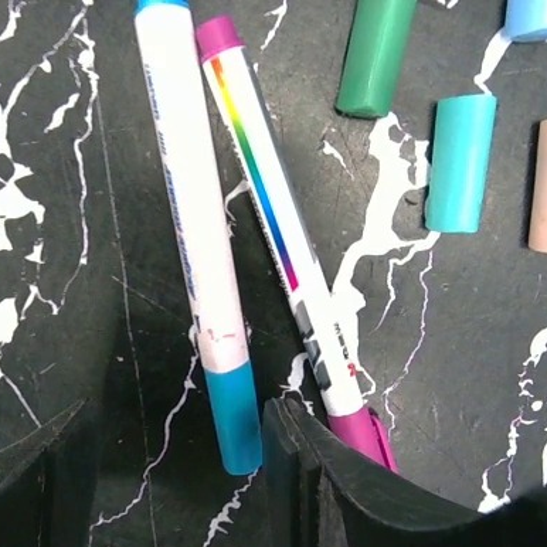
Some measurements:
**From fingertips to the blue cap at (231,390), what's the distance?**
Estimated at 14 mm.

**From fingertips to the marker barrel at (165,31), what's the distance?**
Estimated at 90 mm.

**From fingertips to the green pen cap at (360,70), what's the distance?**
Estimated at 92 mm.

